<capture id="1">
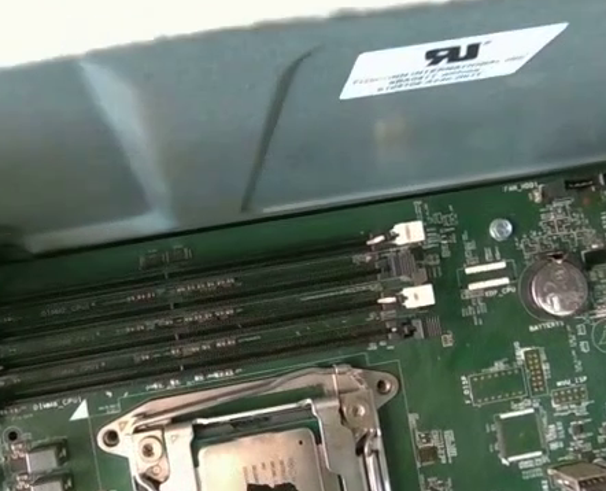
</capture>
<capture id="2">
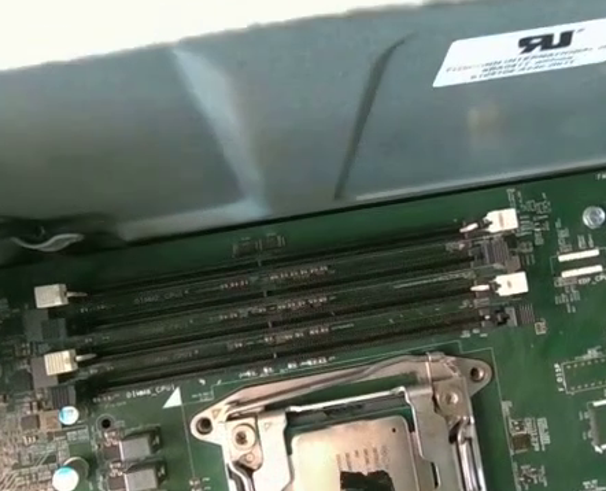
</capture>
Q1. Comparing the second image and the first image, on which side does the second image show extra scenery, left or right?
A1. left

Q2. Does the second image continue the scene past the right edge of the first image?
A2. no

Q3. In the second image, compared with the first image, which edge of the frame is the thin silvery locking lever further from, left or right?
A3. left

